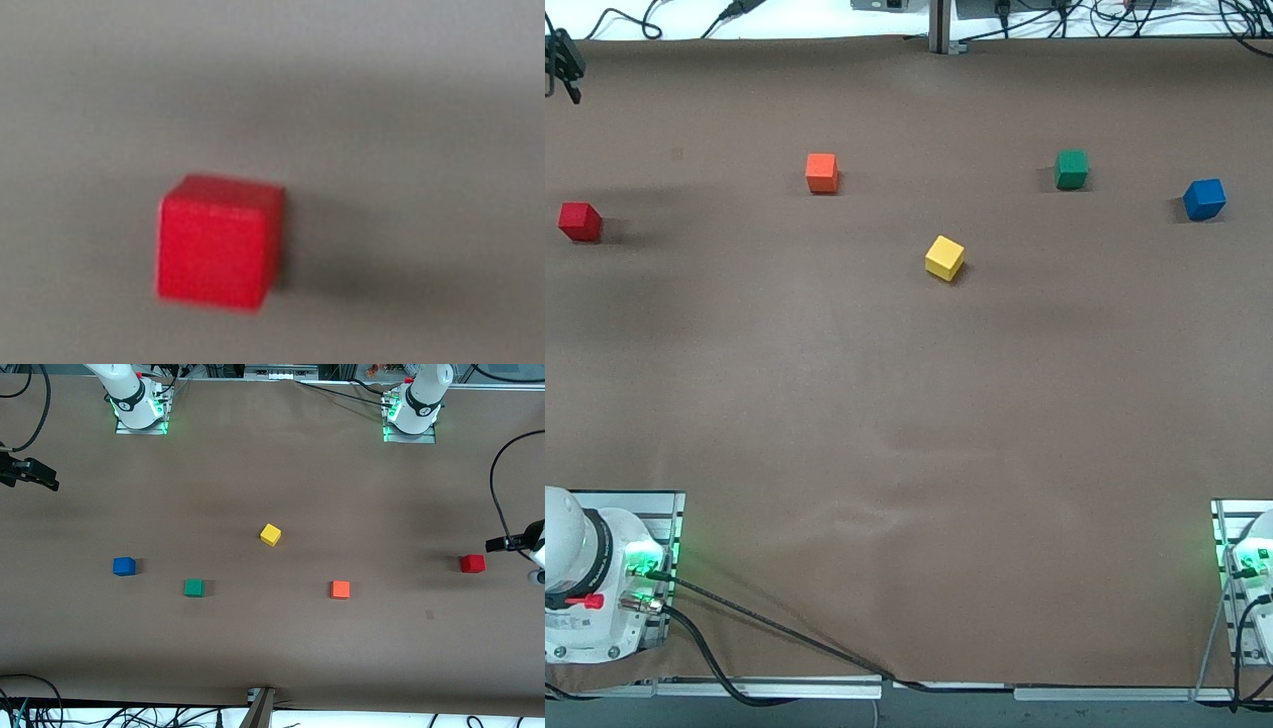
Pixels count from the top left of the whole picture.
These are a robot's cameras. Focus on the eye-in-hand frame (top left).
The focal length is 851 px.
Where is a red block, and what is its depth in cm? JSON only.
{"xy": [220, 242], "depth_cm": 37.5}
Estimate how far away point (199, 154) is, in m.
0.419
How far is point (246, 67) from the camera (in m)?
0.405
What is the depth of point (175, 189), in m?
0.391
